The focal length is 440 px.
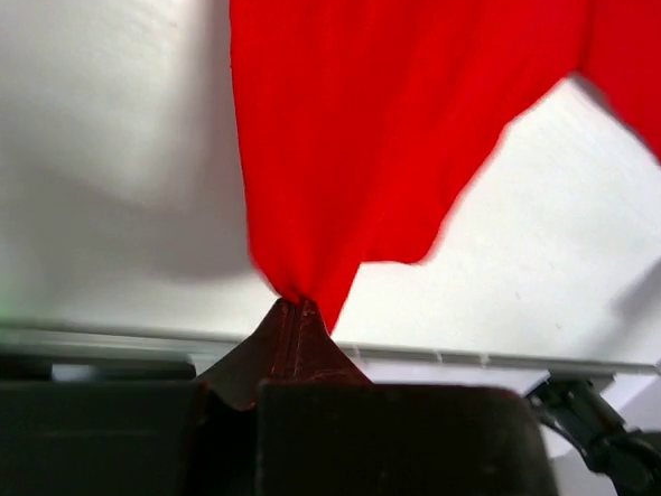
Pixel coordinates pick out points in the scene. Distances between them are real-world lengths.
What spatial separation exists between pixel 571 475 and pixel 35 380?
3.004ft

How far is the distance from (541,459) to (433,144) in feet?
0.660

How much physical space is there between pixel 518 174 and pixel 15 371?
282mm

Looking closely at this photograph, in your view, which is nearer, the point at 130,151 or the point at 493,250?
the point at 130,151

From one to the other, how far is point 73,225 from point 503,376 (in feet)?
1.363

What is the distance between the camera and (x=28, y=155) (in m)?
0.147

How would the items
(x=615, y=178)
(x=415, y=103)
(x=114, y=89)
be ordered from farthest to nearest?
(x=615, y=178), (x=415, y=103), (x=114, y=89)

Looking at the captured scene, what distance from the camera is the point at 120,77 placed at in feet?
0.476

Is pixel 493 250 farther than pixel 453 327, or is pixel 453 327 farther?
pixel 453 327

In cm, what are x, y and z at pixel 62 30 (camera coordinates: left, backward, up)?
(8.1, -13.1, 6.6)

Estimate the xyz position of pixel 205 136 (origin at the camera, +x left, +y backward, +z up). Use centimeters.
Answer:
(4.9, -17.0, 4.3)

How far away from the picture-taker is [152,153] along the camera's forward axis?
16.5 cm

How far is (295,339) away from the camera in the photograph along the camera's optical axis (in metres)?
0.103

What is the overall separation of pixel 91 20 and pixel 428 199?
0.173 meters

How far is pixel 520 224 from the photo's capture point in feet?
0.979

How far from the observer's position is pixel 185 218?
188 mm

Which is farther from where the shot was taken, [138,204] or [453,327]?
[453,327]

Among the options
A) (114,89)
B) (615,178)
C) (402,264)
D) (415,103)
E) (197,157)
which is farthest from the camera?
(615,178)

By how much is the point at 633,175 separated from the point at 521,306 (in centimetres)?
12.7

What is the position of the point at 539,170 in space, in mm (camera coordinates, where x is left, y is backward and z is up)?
(-126, -271, 47)

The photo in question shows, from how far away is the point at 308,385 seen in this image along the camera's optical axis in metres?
0.034

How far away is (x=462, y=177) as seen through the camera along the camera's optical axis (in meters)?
0.240

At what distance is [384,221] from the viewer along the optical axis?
0.236 metres
